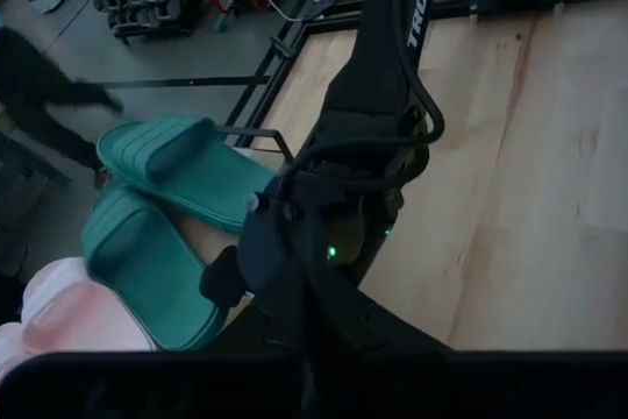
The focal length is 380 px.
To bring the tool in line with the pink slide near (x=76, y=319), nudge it left.
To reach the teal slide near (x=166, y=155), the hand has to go left.
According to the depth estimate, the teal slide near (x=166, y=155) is forty centimetres from the camera.
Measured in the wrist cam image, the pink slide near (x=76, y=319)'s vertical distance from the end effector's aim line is eighteen centimetres down.
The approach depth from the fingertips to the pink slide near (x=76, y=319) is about twenty-three centimetres.
